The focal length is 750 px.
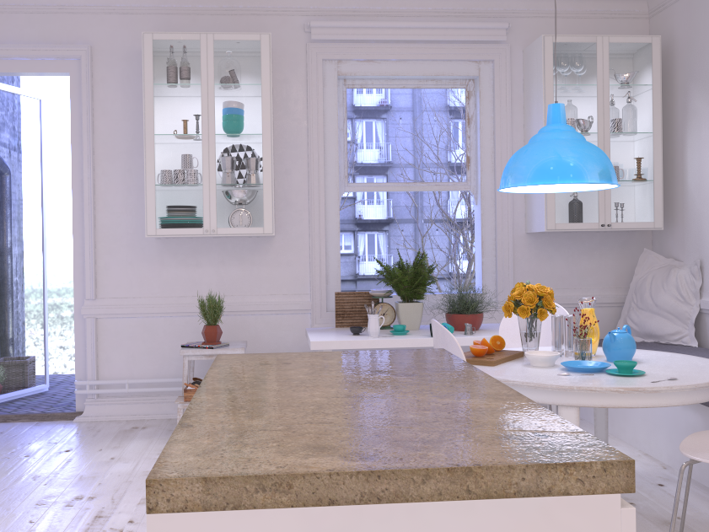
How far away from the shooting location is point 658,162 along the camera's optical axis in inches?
200

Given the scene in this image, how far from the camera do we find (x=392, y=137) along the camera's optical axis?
17.8 feet

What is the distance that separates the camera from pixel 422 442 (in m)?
1.13

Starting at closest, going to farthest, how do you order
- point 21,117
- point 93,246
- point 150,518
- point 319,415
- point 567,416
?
point 150,518 < point 319,415 < point 567,416 < point 93,246 < point 21,117

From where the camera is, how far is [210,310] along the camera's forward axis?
15.2ft

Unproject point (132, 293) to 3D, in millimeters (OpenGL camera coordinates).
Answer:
(-1529, -192, -5121)

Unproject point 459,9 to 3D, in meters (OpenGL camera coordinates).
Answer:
(0.75, 1.82, -5.30)

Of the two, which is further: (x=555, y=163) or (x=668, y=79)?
(x=668, y=79)

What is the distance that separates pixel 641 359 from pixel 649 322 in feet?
6.01

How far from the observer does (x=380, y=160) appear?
543cm

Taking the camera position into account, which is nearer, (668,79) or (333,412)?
(333,412)

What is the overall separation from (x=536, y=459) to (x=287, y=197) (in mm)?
4304

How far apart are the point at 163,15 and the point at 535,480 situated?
482 cm

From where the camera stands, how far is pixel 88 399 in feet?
16.7

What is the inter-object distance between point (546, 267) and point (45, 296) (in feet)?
12.9

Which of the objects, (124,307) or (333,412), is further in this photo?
(124,307)

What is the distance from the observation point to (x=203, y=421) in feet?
4.20

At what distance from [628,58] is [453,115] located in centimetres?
123

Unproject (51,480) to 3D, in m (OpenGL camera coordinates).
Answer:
(-1.52, -1.08, -3.73)

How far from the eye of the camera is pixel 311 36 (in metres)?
5.12

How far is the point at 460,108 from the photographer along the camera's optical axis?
5.48m

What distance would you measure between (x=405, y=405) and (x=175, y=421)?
3.93m

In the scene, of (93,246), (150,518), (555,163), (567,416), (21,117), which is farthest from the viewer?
(21,117)
